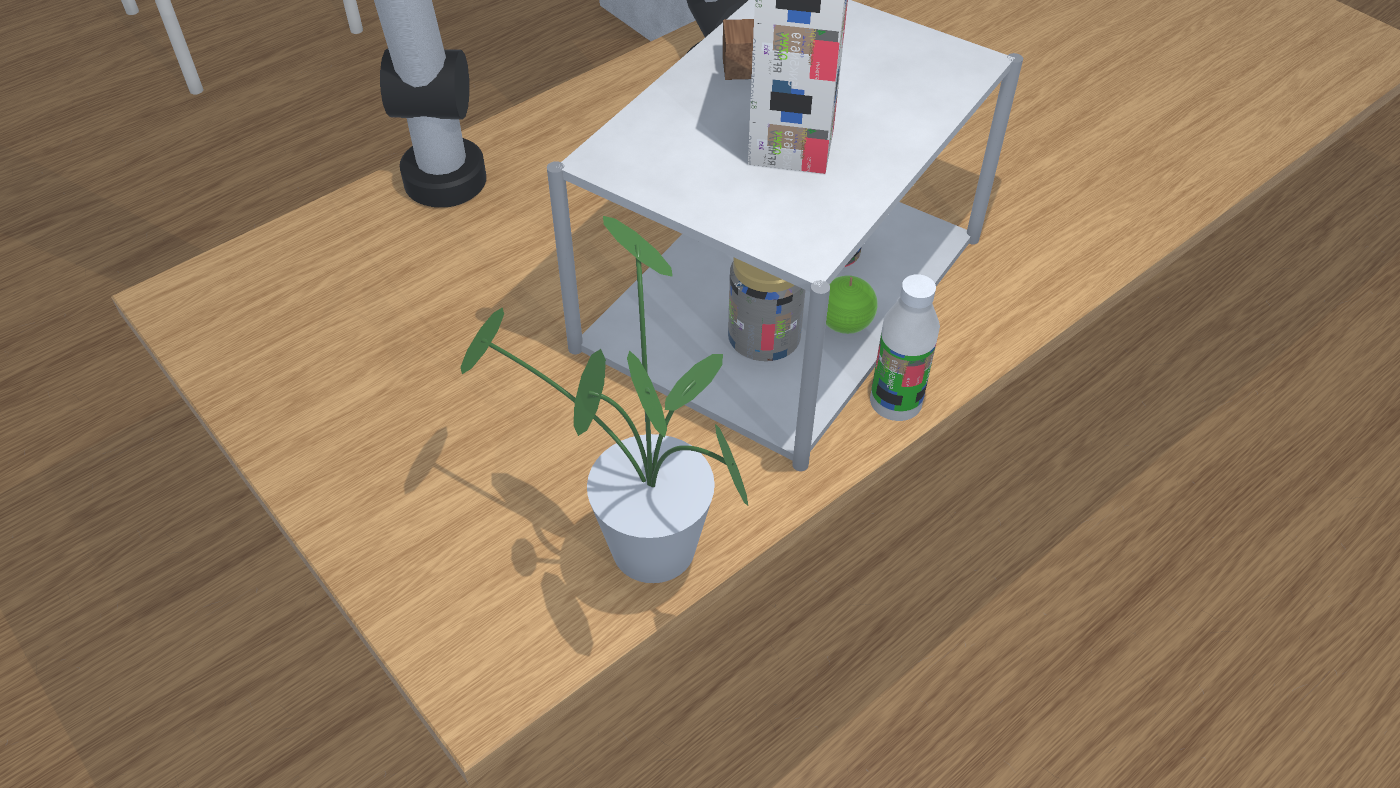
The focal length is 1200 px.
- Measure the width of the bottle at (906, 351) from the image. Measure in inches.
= 2.0
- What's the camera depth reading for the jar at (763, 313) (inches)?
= 45.5
